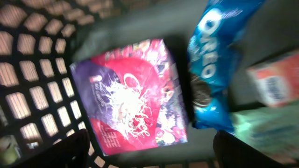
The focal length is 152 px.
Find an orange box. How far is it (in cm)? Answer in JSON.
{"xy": [276, 84], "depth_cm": 17.6}
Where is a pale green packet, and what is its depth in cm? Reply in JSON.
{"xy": [261, 130], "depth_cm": 18.8}
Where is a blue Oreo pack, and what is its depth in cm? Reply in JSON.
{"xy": [212, 61], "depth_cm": 17.6}
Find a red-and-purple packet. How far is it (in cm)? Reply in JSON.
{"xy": [133, 95], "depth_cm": 16.8}
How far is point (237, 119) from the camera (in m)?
0.197
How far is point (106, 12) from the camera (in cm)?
17.9
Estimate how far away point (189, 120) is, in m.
0.226
